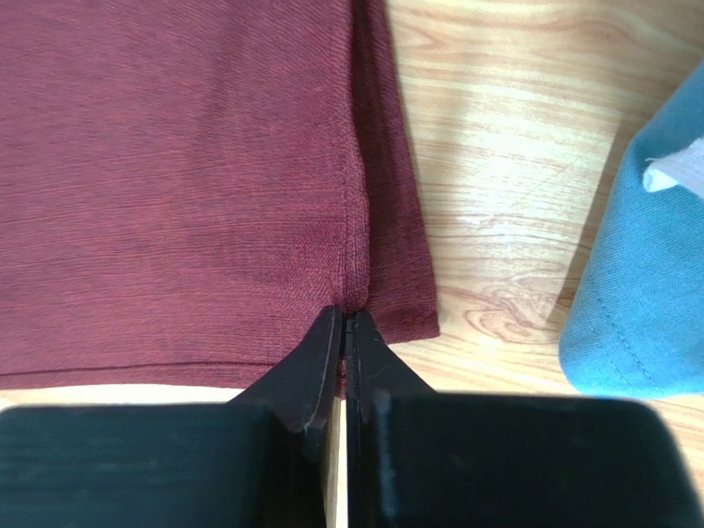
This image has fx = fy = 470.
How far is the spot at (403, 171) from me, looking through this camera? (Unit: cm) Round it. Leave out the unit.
15
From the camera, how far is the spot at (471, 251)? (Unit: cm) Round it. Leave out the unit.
16
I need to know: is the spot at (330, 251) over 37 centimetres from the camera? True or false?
False.
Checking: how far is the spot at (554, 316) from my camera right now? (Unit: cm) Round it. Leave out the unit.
17
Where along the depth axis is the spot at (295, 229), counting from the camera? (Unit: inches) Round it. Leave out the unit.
6
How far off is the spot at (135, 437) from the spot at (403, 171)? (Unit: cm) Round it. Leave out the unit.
13
